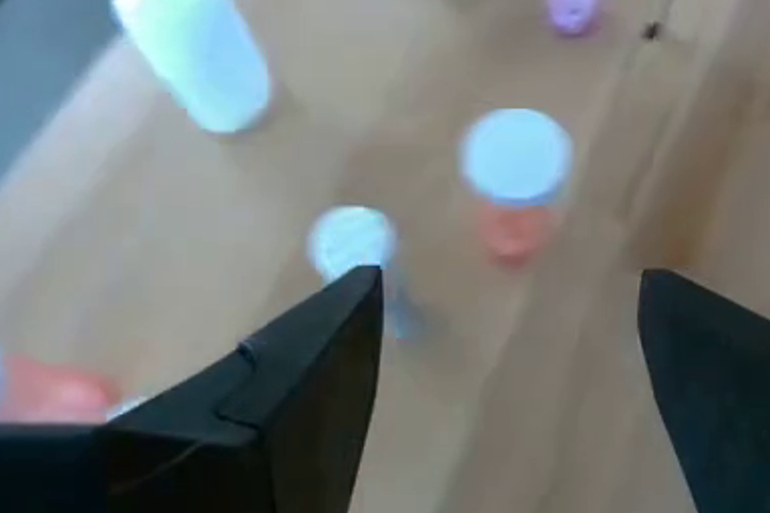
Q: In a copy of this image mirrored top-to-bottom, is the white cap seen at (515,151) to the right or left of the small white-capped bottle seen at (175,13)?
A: Right.
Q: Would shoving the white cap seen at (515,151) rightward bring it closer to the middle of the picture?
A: No.
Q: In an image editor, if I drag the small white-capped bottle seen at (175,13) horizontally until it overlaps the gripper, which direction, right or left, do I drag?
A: Right.
